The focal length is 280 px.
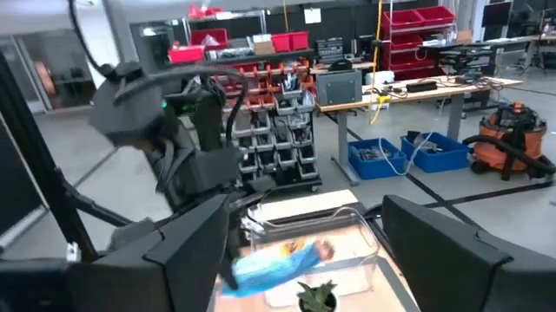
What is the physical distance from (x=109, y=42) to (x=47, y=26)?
0.84 metres

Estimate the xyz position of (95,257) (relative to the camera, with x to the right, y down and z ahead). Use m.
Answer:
(-0.462, 0.253, 0.703)

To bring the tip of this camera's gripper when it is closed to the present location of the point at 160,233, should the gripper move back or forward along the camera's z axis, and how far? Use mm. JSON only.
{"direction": "back", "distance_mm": 38}

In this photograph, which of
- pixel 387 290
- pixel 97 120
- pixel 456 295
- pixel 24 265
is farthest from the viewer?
pixel 387 290

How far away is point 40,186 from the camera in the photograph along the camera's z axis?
594 mm

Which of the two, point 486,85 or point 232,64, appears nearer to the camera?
point 232,64

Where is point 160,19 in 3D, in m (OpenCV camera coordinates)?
(-1.945, -2.272, 4.568)

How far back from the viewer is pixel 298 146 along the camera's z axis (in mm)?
2393

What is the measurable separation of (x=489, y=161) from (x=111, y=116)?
3030 millimetres

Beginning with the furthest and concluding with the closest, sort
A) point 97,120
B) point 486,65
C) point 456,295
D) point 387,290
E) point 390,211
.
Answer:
point 486,65, point 387,290, point 97,120, point 390,211, point 456,295

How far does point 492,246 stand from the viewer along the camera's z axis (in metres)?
0.07

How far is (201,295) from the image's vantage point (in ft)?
0.26

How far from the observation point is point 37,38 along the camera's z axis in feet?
14.74

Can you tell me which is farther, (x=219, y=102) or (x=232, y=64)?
(x=232, y=64)

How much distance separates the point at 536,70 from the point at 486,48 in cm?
297.7

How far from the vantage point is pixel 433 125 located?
11.672 ft

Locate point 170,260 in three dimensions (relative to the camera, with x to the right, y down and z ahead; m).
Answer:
(-0.023, 0.022, 0.060)

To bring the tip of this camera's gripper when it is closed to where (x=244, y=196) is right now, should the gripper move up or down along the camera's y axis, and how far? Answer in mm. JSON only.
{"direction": "down", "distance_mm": 27}

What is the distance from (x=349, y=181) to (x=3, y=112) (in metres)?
2.47

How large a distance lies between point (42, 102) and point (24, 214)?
3087 mm

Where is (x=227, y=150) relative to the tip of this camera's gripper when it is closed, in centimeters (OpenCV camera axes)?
(-6.3, -2.6, 17.8)

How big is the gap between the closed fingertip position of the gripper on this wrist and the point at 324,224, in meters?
0.69

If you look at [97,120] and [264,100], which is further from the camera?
[264,100]

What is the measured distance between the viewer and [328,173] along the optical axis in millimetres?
2857

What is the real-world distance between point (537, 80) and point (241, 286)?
6620mm

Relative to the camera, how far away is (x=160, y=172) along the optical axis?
29.9cm

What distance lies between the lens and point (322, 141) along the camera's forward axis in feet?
12.23
